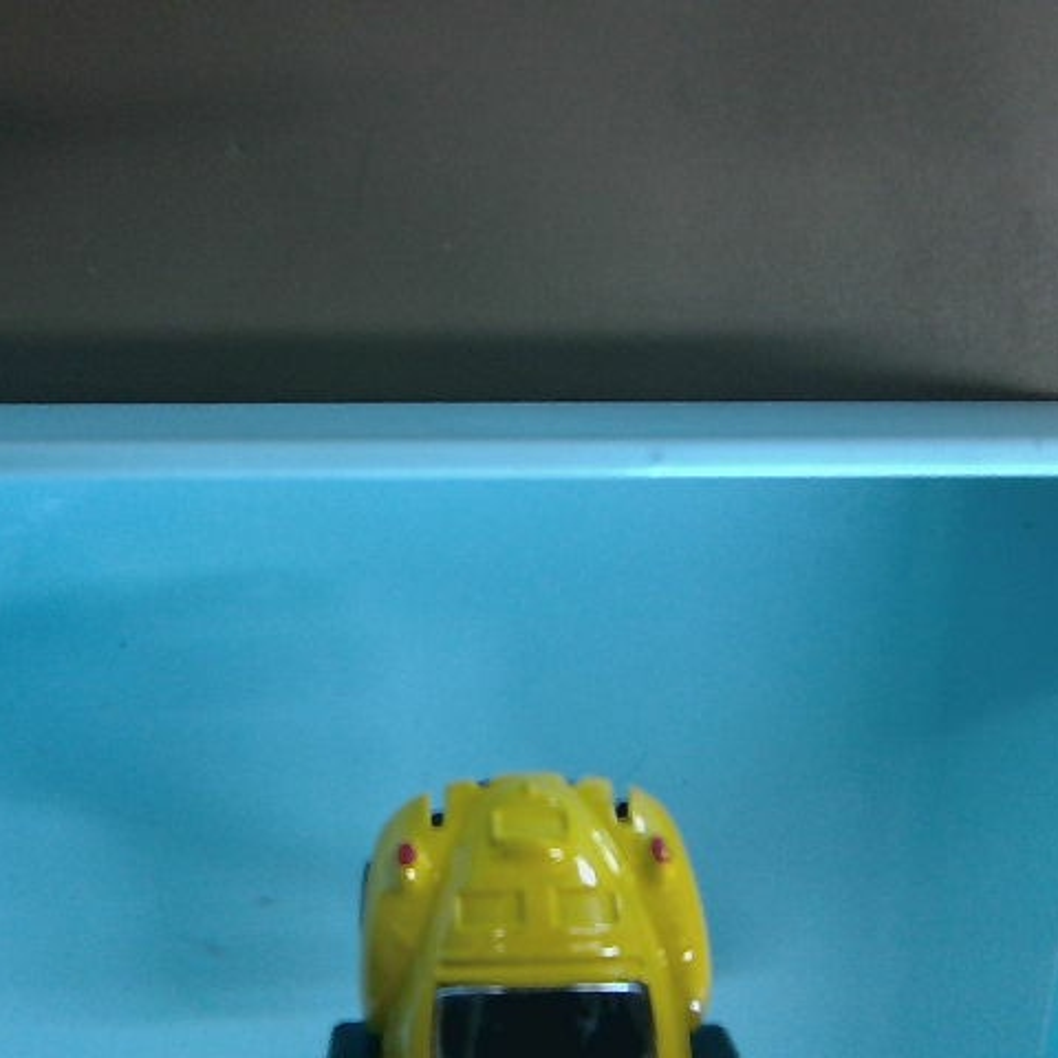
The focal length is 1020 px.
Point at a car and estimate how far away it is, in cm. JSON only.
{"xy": [532, 915], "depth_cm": 13.0}
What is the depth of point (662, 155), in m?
0.203
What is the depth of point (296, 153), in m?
0.201
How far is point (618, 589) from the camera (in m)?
0.223
